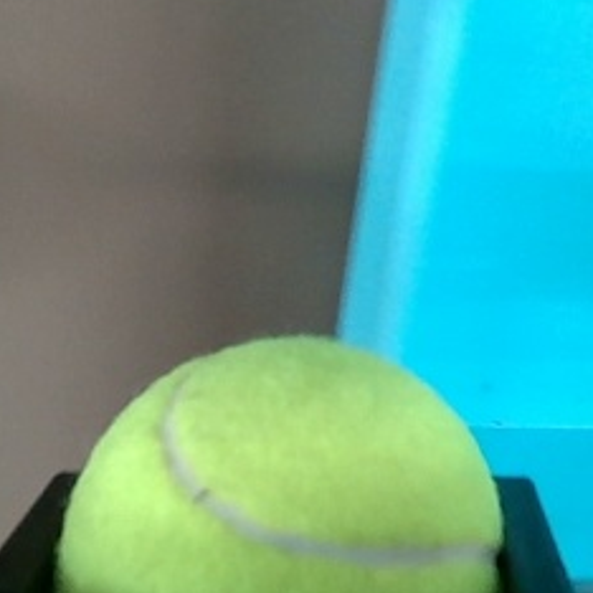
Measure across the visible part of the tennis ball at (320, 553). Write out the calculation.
True size ≈ 5.7 cm
Endpoints: (59, 553), (495, 553)
Apparent size = 495 − 59 = 436 px
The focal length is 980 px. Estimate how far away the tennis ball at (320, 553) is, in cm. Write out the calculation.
Depth = focal length × true size / apparent size = 980 × 5.7 / 436 = 12.8 cm
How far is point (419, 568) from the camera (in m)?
0.120
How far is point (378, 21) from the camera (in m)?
0.302
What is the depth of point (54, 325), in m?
0.330
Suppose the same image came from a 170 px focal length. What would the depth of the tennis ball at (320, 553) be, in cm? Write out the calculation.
Depth = focal length × true size / apparent size = 170 × 5.7 / 436 = 2.2 cm
